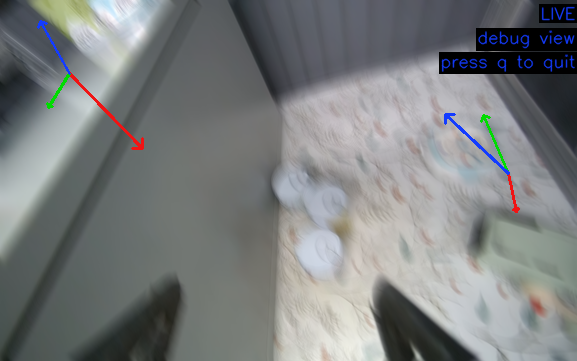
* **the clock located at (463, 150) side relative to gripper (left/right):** right
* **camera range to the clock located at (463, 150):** 0.34 metres
